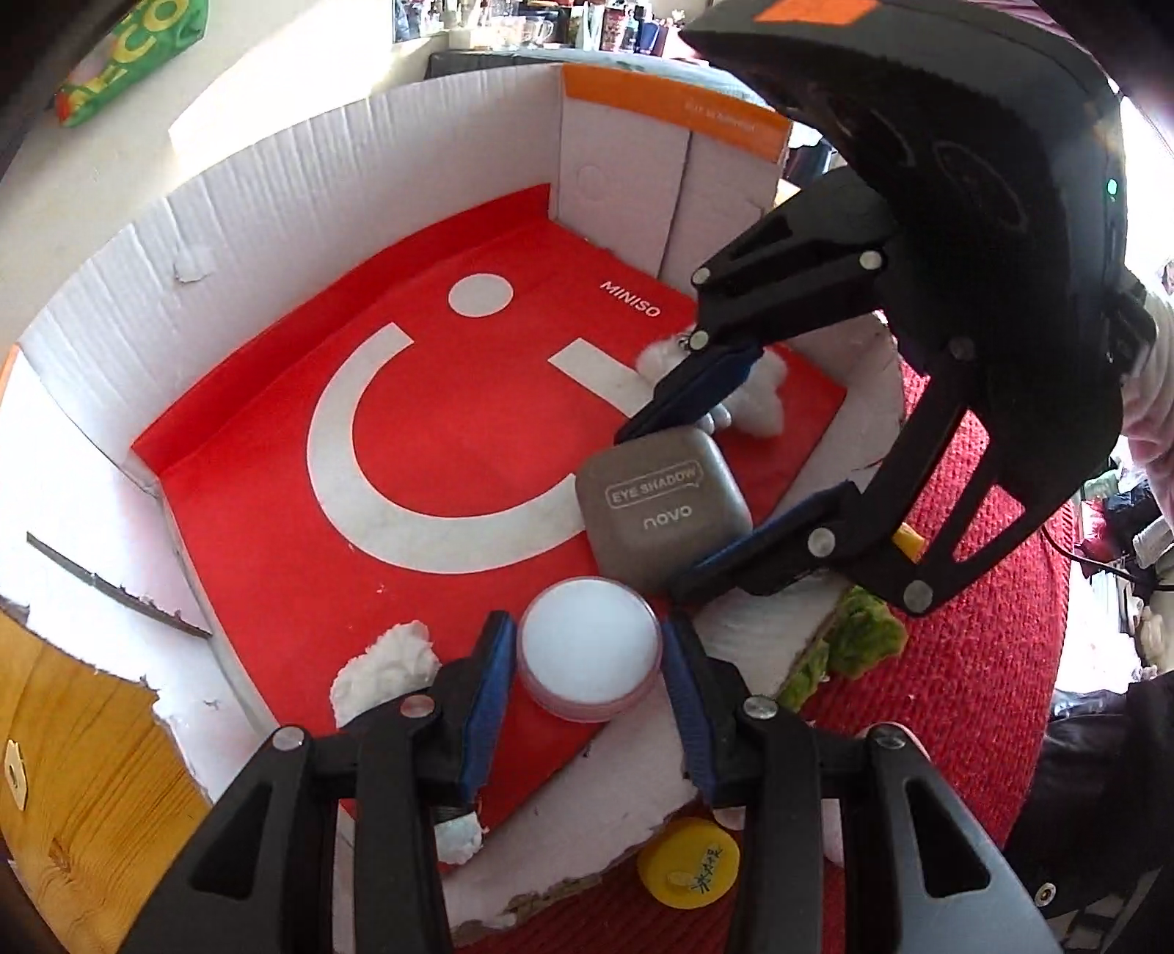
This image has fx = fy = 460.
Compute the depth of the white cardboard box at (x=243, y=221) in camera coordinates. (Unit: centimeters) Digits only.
11.1
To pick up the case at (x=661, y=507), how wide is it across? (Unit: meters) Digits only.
0.047
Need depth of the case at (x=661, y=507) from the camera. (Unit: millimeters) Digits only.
130
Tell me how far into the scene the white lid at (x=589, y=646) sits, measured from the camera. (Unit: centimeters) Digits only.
12.0
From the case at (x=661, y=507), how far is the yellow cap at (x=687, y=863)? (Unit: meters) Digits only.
0.104
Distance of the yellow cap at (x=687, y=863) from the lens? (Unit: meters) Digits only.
0.100
